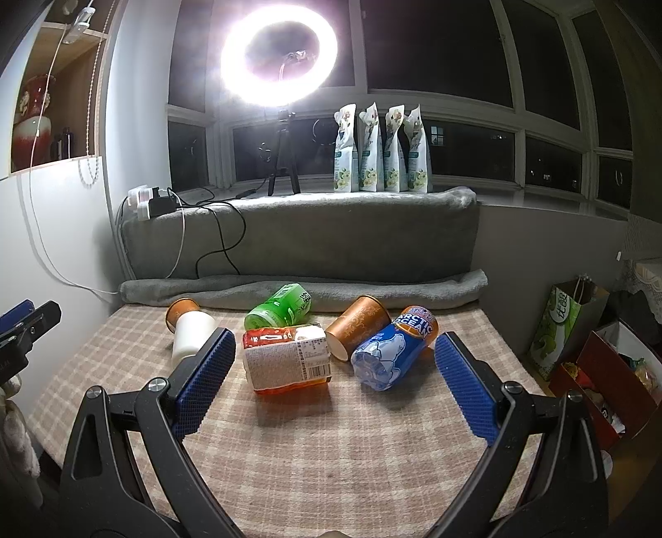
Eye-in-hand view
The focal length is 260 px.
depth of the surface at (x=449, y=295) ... 17 in.
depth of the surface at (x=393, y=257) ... 19 in.
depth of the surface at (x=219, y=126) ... 42 in.
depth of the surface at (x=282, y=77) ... 18 in.
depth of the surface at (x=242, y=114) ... 42 in.
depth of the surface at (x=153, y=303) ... 19 in.
